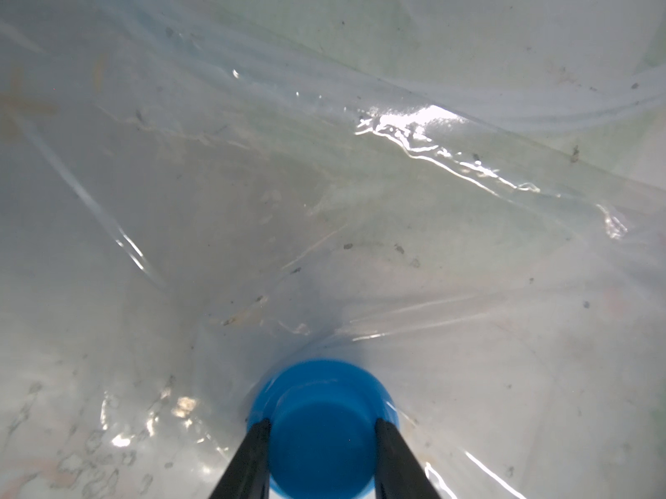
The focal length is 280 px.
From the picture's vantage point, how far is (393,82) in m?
0.109

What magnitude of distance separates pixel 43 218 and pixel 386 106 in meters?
0.127

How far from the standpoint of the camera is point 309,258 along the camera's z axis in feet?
0.351

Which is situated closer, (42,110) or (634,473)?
(42,110)

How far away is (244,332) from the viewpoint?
0.341 feet

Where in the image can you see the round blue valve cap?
(322, 401)

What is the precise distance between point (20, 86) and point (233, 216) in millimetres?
77

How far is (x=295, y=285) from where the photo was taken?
0.106 metres

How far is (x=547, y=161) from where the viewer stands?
12.1 cm

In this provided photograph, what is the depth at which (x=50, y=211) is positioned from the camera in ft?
0.303

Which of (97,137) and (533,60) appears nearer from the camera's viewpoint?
(97,137)

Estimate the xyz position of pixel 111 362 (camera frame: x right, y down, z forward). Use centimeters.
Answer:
(-8.0, 3.8, 9.7)

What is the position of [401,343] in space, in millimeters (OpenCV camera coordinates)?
(28, 36, 114)

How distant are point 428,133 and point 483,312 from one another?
73 mm

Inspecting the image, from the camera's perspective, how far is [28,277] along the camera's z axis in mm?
92

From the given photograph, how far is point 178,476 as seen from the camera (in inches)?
4.01

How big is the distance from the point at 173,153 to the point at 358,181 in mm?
67
